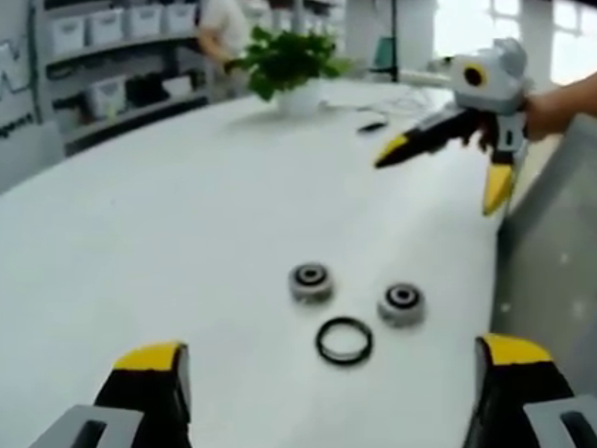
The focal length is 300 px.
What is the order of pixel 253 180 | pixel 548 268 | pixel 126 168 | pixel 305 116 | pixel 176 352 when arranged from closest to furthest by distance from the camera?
pixel 176 352
pixel 548 268
pixel 253 180
pixel 126 168
pixel 305 116

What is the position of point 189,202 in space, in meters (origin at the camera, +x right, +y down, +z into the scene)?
(-0.177, -0.033, 0.466)

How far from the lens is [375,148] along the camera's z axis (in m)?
0.629

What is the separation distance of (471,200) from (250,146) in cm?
49.6

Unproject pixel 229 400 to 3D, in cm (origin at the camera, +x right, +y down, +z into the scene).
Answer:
(-5.3, 12.9, 19.1)

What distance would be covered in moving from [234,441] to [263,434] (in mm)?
20

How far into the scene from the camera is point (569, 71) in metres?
2.461

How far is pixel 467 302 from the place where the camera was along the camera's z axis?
248mm

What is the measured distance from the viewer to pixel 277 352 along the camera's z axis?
0.747 ft

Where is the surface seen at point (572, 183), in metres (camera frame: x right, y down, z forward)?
(0.281, -0.037, 0.215)

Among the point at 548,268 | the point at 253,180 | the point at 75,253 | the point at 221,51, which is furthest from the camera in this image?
the point at 221,51

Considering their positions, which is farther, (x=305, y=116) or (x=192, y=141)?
(x=305, y=116)

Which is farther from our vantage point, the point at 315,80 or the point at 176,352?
the point at 315,80

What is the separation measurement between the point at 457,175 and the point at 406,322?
0.364 m

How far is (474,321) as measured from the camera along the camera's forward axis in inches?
8.99

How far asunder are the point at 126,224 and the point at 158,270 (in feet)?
0.484

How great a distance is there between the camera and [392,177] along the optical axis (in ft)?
1.619

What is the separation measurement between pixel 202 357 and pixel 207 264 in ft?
0.412

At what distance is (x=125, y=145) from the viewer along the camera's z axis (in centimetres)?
85.5

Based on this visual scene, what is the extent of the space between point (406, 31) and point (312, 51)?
4283 mm

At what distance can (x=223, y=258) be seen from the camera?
336 mm

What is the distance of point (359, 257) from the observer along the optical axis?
322 millimetres

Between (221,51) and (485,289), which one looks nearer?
(485,289)
